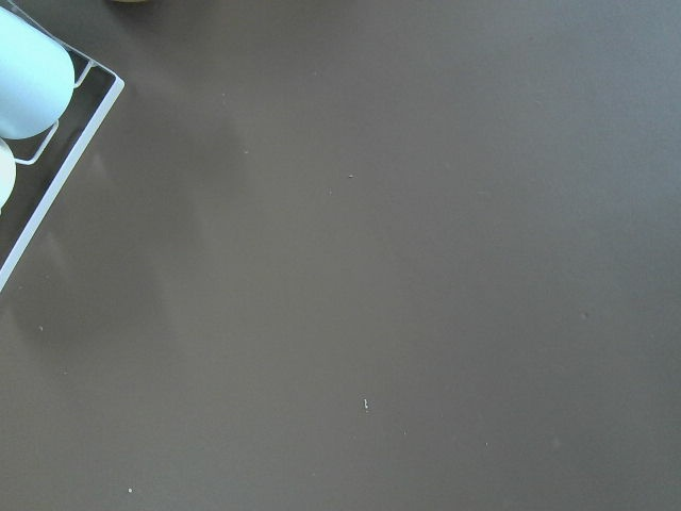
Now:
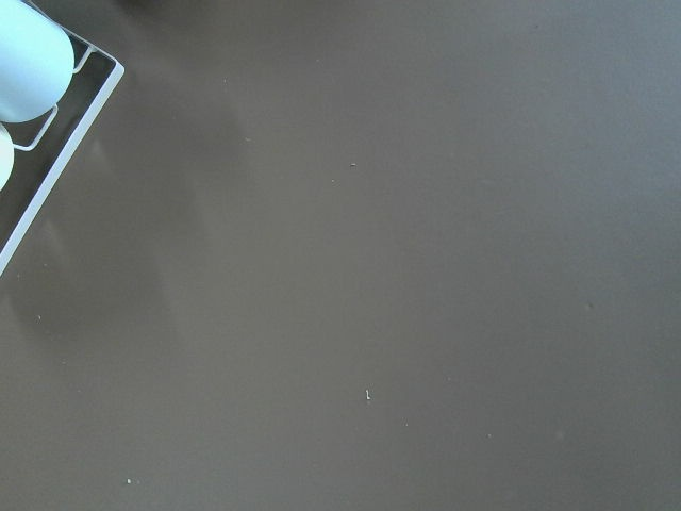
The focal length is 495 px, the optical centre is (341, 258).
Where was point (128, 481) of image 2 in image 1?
[129, 490]
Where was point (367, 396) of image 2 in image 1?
[365, 405]
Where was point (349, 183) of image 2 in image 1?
[346, 194]
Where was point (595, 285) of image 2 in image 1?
[591, 294]
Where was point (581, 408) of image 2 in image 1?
[578, 416]
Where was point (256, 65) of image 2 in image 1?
[254, 78]
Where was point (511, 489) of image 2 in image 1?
[509, 497]
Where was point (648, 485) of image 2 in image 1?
[646, 493]
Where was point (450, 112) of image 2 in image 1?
[446, 123]
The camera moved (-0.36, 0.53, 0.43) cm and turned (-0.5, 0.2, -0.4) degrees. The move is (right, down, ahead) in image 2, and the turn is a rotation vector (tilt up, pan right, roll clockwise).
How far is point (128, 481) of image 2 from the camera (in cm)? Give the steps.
In image 1: (129, 490)
Lens distortion: small
Corrected for the turn = (129, 490) rotated by (0.5, -0.2, 0.4) degrees = (126, 484)
Shift in y = 484 - 481 = 3 px, too small to triangulate
Depth by eye ~ 40.8 cm
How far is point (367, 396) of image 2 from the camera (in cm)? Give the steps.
In image 1: (365, 405)
Lens distortion: small
Corrected for the turn = (365, 405) rotated by (0.5, -0.2, 0.4) degrees = (362, 400)
Shift in x = 362 - 367 = -5 px, too small to triangulate
Depth by eye ~ 41.4 cm
